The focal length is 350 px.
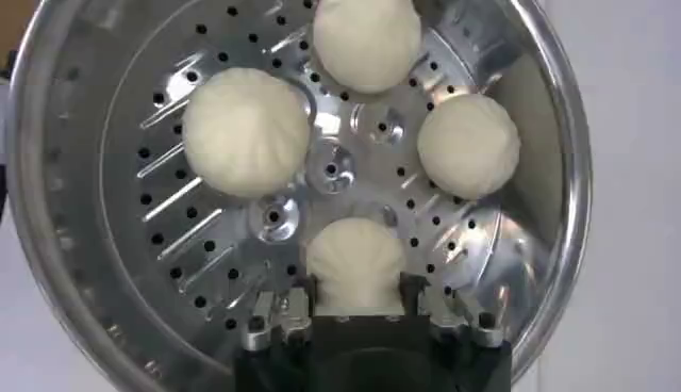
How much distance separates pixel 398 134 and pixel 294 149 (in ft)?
0.303

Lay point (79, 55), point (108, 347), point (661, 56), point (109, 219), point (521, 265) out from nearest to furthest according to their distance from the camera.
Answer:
1. point (108, 347)
2. point (79, 55)
3. point (109, 219)
4. point (521, 265)
5. point (661, 56)

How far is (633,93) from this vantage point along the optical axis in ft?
1.432

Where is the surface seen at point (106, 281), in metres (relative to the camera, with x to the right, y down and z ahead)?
(-0.121, 0.041, 0.175)

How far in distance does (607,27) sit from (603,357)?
1.344ft

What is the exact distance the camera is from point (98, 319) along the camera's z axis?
0.139 meters

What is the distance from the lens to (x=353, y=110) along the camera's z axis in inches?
9.79

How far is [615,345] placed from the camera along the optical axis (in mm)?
439

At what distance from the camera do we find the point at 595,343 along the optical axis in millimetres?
434

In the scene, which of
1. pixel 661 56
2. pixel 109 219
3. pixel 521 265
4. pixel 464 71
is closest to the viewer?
pixel 109 219

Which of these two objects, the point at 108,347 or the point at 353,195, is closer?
the point at 108,347

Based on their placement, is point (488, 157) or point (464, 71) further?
point (464, 71)

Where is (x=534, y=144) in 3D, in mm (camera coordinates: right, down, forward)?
(131, -39, 235)

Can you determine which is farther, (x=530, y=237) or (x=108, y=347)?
(x=530, y=237)

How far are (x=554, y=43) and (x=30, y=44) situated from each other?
0.881 feet

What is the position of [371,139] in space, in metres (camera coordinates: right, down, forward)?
(0.021, -0.045, 0.250)

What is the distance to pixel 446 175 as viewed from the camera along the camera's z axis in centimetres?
24.7

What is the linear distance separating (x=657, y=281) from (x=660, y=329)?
0.063 meters

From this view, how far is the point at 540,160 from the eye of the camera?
232mm

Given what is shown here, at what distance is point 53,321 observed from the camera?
313 millimetres

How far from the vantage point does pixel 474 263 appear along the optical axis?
0.858ft

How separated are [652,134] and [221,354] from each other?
0.574 meters

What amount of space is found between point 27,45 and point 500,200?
28.3 cm
